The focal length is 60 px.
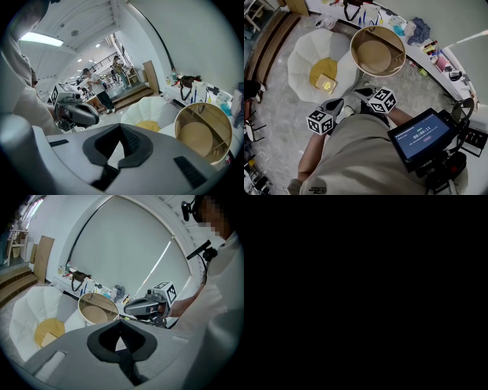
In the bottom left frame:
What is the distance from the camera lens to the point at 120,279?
1226mm

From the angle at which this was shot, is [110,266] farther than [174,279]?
No

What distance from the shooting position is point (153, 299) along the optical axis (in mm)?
174

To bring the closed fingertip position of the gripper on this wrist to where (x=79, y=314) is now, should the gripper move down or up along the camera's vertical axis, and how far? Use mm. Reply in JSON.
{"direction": "down", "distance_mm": 232}

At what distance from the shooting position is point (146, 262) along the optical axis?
1.116 m

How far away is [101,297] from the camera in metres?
1.091

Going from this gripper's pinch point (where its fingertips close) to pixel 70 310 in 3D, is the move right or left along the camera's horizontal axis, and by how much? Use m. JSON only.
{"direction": "left", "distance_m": 0.626}

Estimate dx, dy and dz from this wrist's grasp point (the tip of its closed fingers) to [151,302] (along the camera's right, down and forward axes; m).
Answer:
(0.083, -0.020, 0.053)

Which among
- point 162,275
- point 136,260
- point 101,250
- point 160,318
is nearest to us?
point 160,318

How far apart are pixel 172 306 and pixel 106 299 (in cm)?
106.9

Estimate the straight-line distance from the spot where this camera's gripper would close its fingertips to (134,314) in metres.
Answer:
0.058

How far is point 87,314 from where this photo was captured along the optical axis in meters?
0.811

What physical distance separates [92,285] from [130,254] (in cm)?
94.1

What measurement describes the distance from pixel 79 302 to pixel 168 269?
6.589ft

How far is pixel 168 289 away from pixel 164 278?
1607 millimetres

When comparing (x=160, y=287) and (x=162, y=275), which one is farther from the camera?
(x=162, y=275)

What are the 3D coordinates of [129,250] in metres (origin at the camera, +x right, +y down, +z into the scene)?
(0.145, -0.820, 0.982)

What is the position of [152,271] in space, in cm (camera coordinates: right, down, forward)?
(70.9, -47.0, 122.2)

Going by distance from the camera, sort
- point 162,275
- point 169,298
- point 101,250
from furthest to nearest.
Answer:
1. point 162,275
2. point 101,250
3. point 169,298

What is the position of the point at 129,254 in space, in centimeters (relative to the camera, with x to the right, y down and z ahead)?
(14.6, -73.8, 102.2)

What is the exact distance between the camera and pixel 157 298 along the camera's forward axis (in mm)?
168

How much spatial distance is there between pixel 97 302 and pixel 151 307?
114.4cm

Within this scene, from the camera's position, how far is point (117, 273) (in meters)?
1.160

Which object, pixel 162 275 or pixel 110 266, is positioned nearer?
pixel 110 266

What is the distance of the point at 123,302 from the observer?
133.5 cm

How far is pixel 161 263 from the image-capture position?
3.769ft

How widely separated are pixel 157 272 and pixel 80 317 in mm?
1706
